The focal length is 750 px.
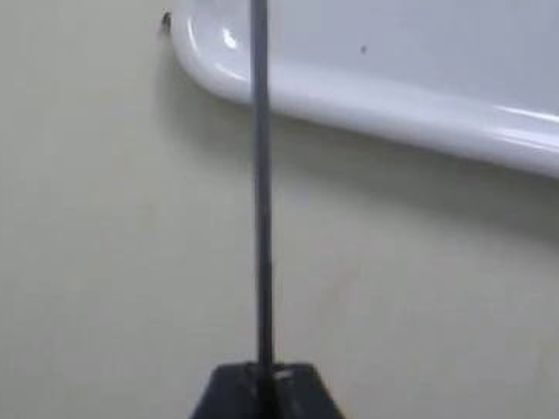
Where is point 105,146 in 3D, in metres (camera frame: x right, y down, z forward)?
(-0.055, -0.020, 0.238)

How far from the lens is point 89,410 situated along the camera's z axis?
0.213 metres

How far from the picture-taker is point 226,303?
0.692 ft

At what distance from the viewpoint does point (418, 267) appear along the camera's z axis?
198 millimetres

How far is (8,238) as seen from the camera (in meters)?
0.239

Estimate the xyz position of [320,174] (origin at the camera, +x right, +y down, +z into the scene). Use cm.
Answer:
(1.2, -1.0, 21.4)

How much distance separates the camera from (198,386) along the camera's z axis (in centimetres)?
20.6

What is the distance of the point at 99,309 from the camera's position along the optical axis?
222 millimetres

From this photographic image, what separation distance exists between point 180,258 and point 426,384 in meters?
0.078

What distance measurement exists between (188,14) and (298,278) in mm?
89

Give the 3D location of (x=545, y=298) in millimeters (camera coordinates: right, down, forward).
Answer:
(65, 22, 187)

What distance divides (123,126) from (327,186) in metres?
0.071

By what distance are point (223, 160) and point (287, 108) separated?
25 mm

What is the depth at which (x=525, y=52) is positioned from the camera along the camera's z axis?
0.206 metres

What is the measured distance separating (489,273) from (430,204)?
2.4 cm

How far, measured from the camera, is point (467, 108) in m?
0.205

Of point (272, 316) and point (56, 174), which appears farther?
point (56, 174)

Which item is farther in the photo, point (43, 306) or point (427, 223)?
point (43, 306)

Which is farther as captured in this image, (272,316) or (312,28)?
(312,28)

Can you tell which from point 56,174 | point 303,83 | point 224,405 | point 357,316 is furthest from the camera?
point 56,174

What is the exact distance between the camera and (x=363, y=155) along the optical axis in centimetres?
21.2

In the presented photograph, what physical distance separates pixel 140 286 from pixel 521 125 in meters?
0.114

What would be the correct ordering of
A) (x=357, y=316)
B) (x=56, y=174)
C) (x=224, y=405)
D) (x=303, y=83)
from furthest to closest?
(x=56, y=174) > (x=303, y=83) > (x=357, y=316) > (x=224, y=405)
